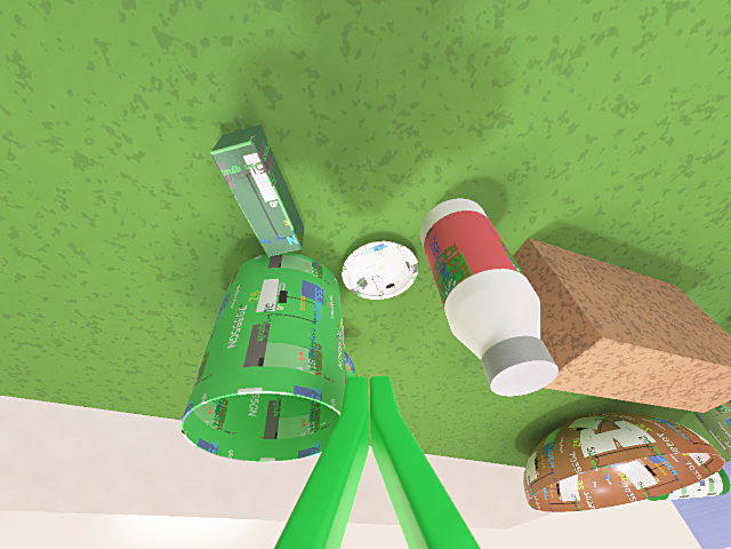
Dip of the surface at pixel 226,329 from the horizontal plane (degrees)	89 degrees
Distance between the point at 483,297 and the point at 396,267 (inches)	4.0in
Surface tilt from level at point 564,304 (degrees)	90 degrees
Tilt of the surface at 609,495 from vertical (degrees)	9 degrees
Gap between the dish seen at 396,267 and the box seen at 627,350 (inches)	2.7in
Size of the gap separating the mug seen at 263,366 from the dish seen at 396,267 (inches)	0.3in
